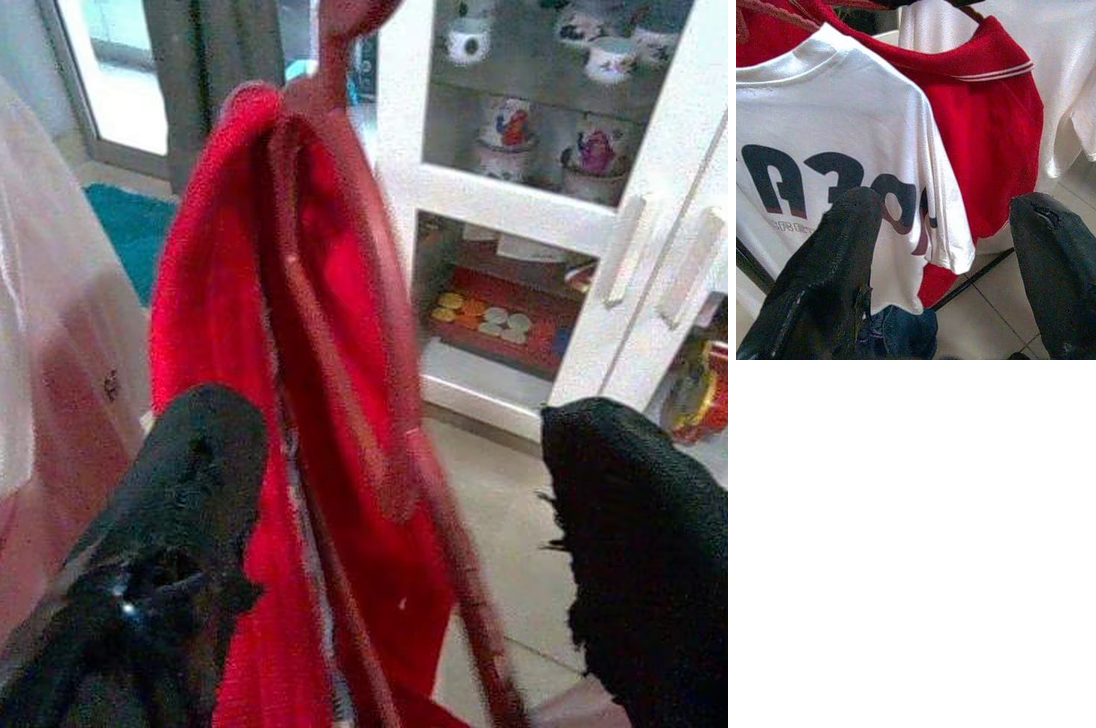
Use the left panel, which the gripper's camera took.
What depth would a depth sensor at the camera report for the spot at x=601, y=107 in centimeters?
The distance between the lens and the spot at x=601, y=107 is 65.1 cm.

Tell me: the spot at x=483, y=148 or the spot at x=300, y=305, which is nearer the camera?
In this photo, of the spot at x=483, y=148 and the spot at x=300, y=305, the one closer to the camera is the spot at x=300, y=305.

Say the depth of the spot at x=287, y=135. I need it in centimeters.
In this image, the depth of the spot at x=287, y=135 is roughly 12.9 cm.

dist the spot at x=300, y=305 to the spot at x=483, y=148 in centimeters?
In the real scene, the spot at x=300, y=305 and the spot at x=483, y=148 are separated by 72.3 cm, point to point.

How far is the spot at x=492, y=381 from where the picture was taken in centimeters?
The distance from the camera to the spot at x=492, y=381 is 101.7 cm.

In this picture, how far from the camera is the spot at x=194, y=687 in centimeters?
The distance from the camera to the spot at x=194, y=687 is 6.2 cm.

